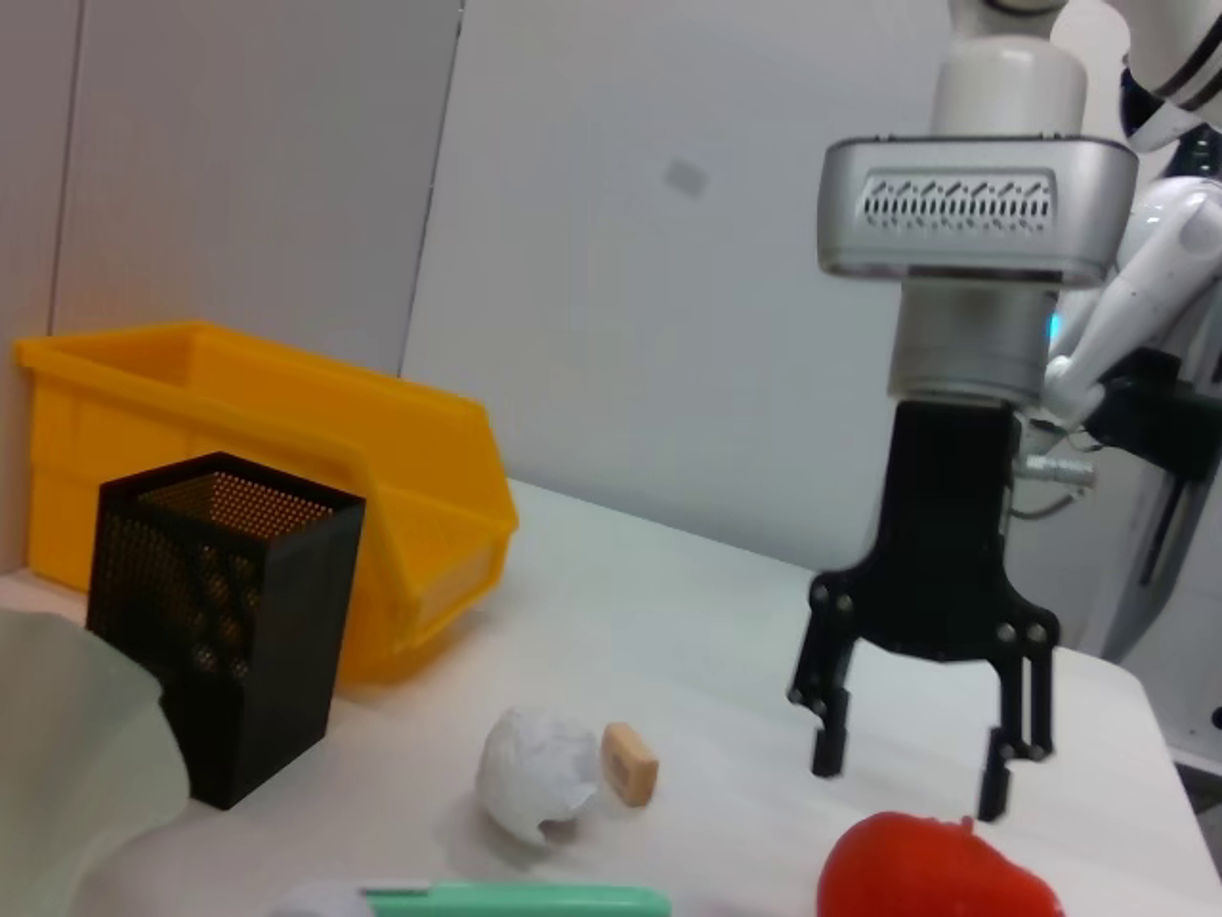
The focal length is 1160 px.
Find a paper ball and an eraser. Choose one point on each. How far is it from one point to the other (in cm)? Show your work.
Paper ball: pixel (535, 772), depth ≈ 44.7 cm
Eraser: pixel (631, 765), depth ≈ 49.8 cm
Gap in the image plane ≈ 3.9 cm
Depth gap = 49.8 - 44.7 = 5.1 cm
Straight-line distance = √(gap in the image plane² + depth gap²) = √(3.9² + 5.1²) = 6.4 cm
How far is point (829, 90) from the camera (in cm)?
85.4
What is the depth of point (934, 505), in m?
0.412
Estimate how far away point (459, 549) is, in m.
0.581
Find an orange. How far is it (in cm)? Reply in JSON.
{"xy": [934, 875], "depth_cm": 39.4}
